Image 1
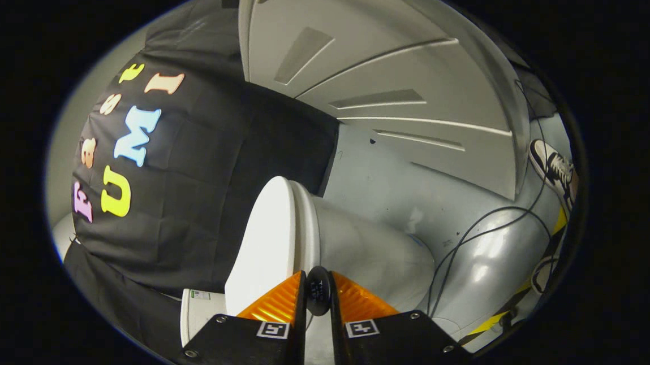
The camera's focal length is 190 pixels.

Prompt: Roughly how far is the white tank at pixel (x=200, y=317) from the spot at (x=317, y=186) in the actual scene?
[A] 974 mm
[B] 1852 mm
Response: [A]

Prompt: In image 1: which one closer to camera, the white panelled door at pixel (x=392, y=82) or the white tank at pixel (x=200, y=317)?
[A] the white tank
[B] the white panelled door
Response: [B]

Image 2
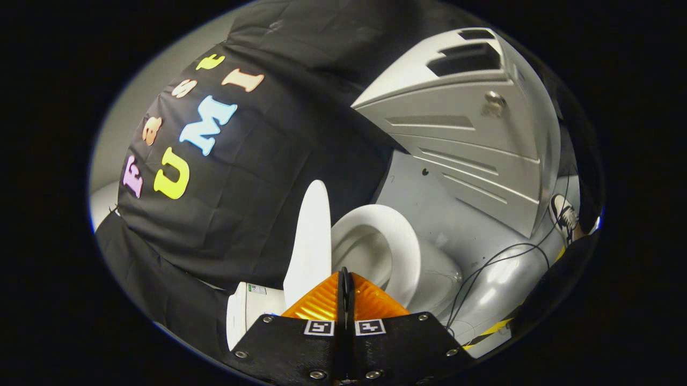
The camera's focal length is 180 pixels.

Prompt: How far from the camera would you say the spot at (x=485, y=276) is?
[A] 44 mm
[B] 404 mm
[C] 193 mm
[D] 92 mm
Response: [B]

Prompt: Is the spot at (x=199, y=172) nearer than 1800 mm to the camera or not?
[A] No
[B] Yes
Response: [B]

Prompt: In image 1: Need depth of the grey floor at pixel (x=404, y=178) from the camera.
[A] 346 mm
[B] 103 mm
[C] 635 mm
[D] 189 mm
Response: [C]

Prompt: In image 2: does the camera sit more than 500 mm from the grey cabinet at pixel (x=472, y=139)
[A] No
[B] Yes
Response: [A]

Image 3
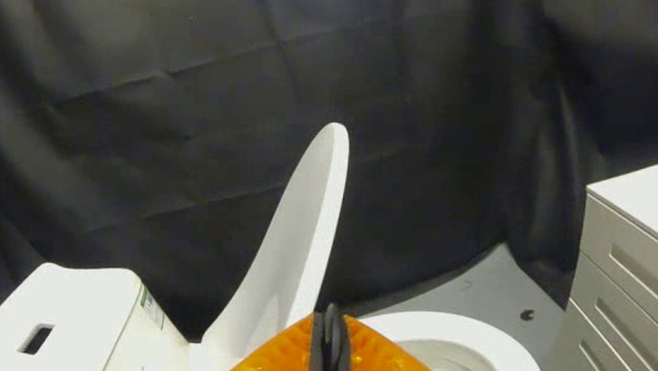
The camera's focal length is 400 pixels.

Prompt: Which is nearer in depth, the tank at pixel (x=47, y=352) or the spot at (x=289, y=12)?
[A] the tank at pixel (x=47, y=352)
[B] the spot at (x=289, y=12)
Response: [A]

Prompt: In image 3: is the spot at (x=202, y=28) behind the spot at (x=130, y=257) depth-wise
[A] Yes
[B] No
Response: [B]

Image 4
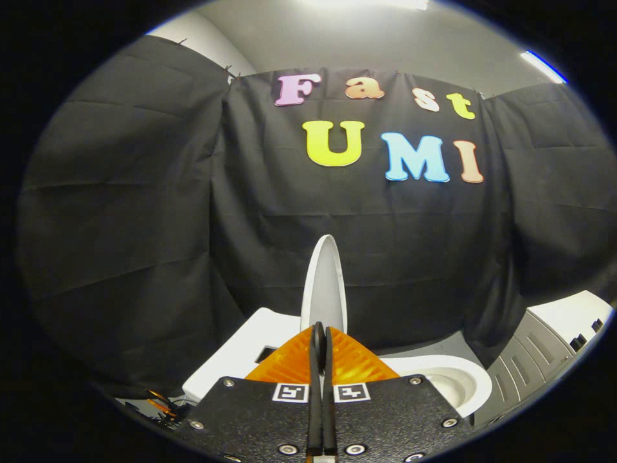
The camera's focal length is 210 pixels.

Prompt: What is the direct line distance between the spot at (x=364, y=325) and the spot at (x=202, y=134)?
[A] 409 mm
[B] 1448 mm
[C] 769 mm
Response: [B]

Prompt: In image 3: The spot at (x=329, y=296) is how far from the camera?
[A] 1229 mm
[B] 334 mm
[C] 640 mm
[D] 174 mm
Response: [A]

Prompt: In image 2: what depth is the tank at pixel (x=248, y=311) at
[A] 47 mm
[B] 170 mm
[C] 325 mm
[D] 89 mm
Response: [C]

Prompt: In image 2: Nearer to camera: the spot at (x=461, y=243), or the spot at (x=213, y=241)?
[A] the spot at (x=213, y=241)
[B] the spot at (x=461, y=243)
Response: [B]

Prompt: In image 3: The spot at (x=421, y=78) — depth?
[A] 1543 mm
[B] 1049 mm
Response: [B]

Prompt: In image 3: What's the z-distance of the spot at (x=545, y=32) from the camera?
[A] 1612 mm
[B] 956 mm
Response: [B]

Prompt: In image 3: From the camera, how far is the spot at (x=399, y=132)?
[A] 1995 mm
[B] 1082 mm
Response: [B]

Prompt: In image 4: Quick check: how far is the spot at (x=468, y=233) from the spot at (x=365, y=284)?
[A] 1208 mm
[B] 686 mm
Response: [B]

